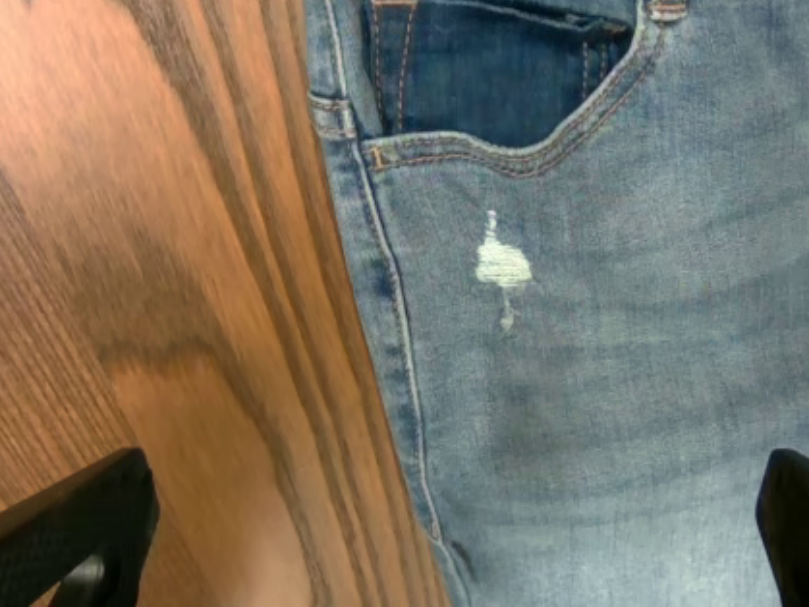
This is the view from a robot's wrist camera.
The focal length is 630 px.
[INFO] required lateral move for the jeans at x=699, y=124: right
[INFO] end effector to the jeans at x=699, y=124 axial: 14 cm
